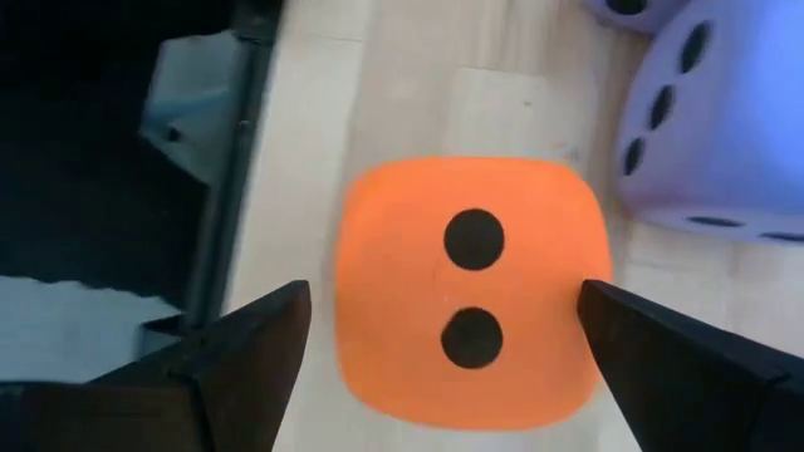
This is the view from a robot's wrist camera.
Which direction, right or left as seen in the image, should the orange die seen at 470,337 be nudged to get it farther from the purple die seen at 707,152?
left

From the camera's view, would pushing the purple die seen at 707,152 on its left side make it slide toward the orange die seen at 470,337?
no

If objects were handed over in order from the top of the image to the bottom, which of the orange die seen at 470,337 or the purple die seen at 707,152 would be handed over last?
the orange die

